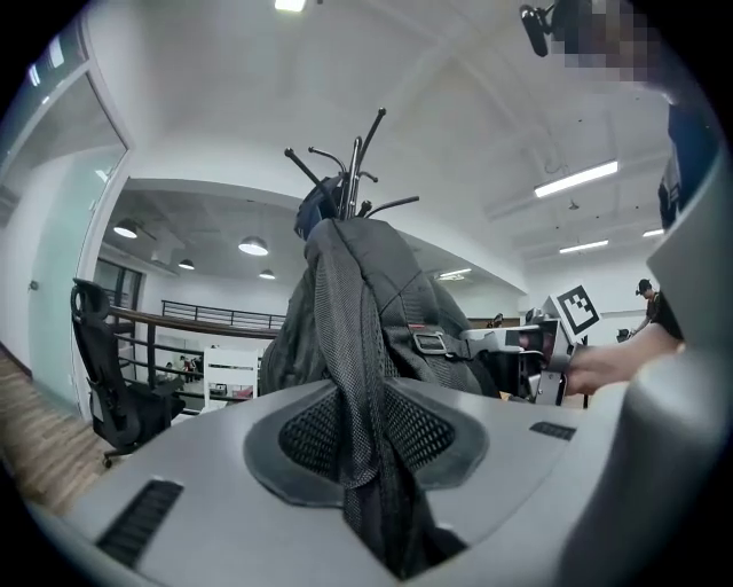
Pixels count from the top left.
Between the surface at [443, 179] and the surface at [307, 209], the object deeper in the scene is the surface at [443, 179].
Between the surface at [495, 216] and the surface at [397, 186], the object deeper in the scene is the surface at [495, 216].
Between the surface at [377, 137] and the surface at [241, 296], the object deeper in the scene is the surface at [241, 296].
